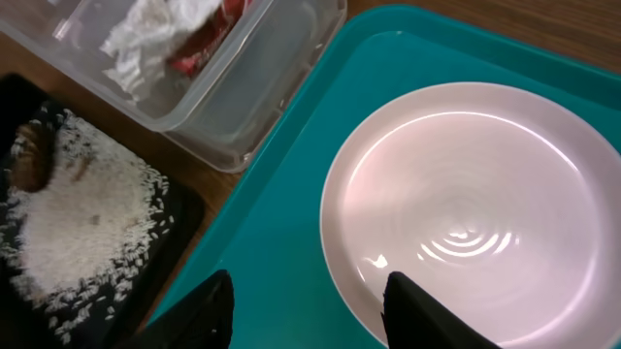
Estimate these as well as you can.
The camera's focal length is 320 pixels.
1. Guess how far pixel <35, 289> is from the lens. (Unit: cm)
About 29.3 cm
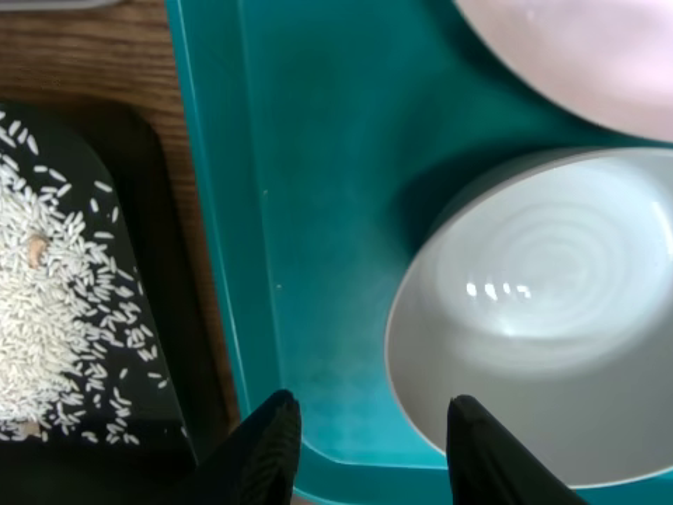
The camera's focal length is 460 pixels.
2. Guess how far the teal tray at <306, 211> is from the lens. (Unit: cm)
About 16.8 cm
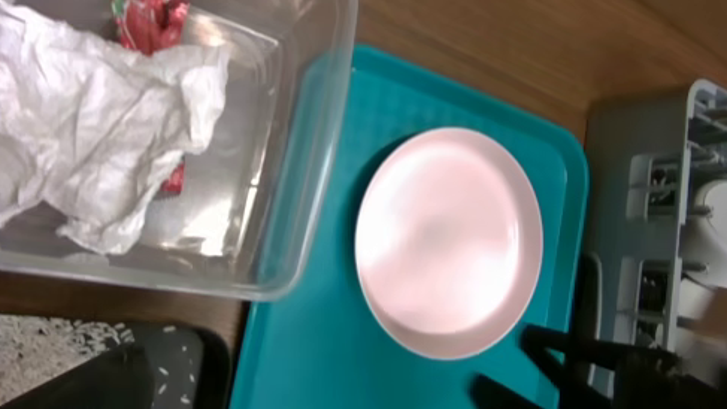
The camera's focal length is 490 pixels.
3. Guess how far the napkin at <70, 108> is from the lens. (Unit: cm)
About 26.0 cm
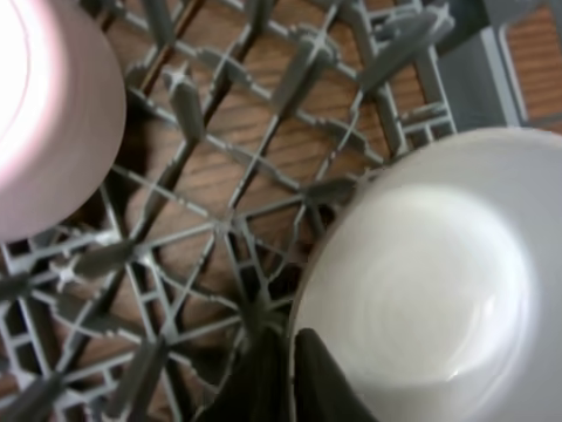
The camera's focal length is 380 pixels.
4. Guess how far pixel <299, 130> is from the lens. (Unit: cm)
About 22.4 cm
